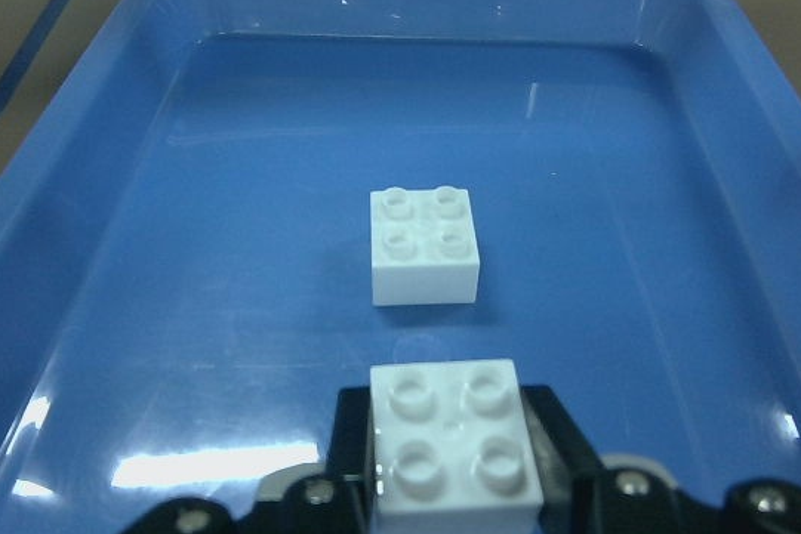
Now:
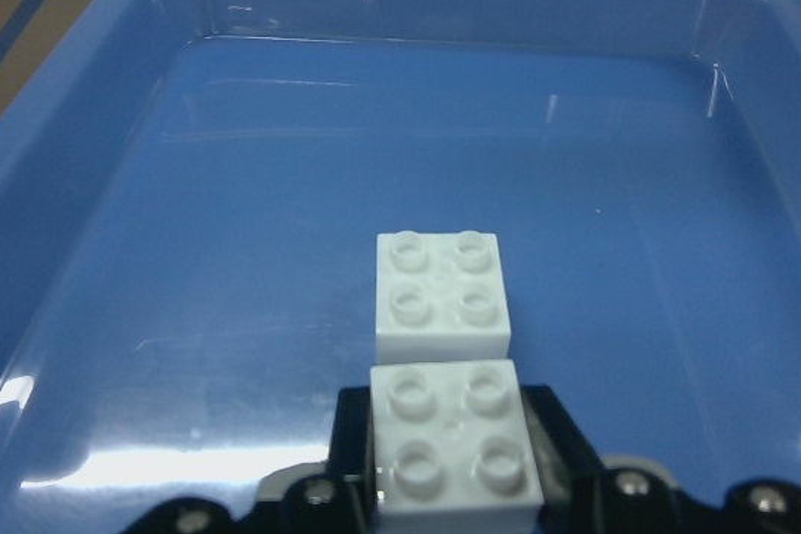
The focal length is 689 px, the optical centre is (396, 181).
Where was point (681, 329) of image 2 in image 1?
[621, 264]
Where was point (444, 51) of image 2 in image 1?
[423, 45]
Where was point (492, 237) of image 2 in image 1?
[464, 192]
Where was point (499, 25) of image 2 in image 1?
[470, 22]
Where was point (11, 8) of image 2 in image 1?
[35, 15]
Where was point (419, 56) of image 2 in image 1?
[401, 51]
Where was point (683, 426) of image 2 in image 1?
[621, 336]
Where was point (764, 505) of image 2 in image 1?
on the gripper
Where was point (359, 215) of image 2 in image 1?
[354, 183]
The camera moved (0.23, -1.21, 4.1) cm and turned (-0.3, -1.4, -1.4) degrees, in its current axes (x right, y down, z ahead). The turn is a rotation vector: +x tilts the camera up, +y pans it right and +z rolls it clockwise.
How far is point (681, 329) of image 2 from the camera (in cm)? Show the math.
Same point in image 1: (621, 264)
Lens distortion: small
Without the rotation = (621, 264) rotated by (0.3, 1.4, 1.4) degrees = (638, 267)
Disparity in y = 267 - 329 = -62 px
Pixels from centre = 267 - 181 = 86 px
Depth = (focal length * move down - pixels from centre * move ahead) / disparity = (689 * (-1.21) - 86 * 4.1) / (-62) = (-833.69 - 352.6) / (-62) = -1186.29 / (-62) = 19.1 cm
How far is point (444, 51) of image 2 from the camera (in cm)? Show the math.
Same point in image 1: (423, 45)
Lens distortion: small
Without the rotation = (423, 45) rotated by (0.3, 1.4, 1.4) degrees = (443, 42)
Disparity in y = 42 - 51 = -9 px, too small to triangulate
Depth by eye ~ 28.5 cm
